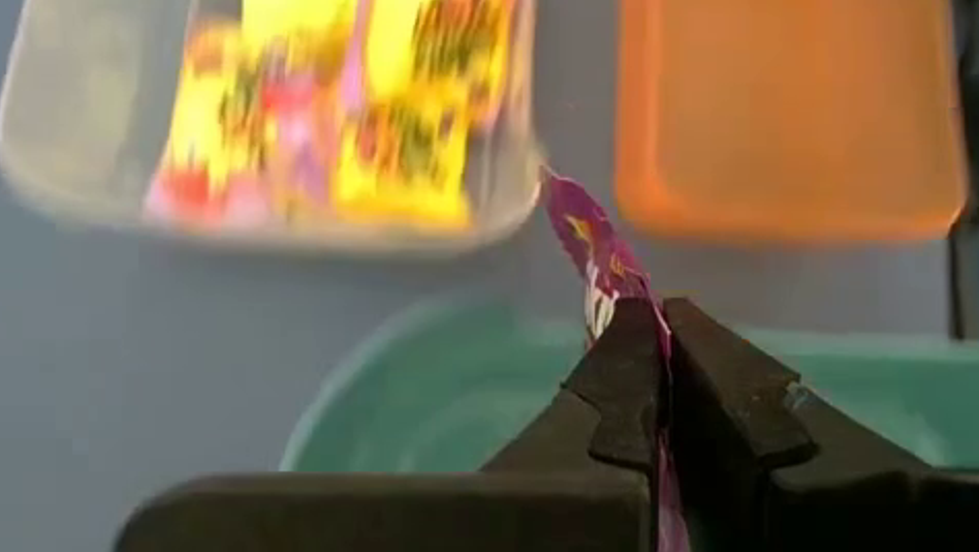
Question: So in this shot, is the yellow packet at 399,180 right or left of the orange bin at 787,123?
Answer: left

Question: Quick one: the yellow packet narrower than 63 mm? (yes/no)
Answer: yes

